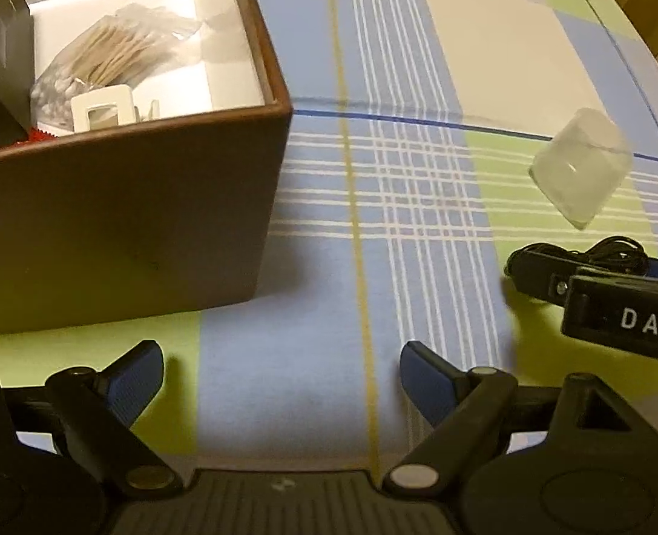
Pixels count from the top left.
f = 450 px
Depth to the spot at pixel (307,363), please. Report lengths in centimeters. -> 18.0 centimeters
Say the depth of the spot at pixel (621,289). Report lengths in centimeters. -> 13.2 centimeters
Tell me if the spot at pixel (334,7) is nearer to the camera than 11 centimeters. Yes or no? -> no
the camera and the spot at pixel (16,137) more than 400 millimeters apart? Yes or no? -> no
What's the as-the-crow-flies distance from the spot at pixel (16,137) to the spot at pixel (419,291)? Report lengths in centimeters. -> 21.0 centimeters
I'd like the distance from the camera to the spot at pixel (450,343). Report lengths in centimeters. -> 19.6 centimeters
